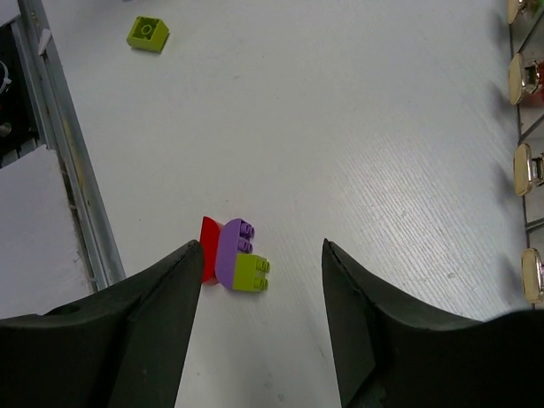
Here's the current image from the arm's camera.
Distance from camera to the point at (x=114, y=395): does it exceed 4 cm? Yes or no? yes
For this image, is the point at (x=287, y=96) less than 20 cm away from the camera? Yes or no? no
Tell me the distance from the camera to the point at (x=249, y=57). I'd say 39.8 cm.
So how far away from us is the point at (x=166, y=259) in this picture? Close to 11.6 cm.
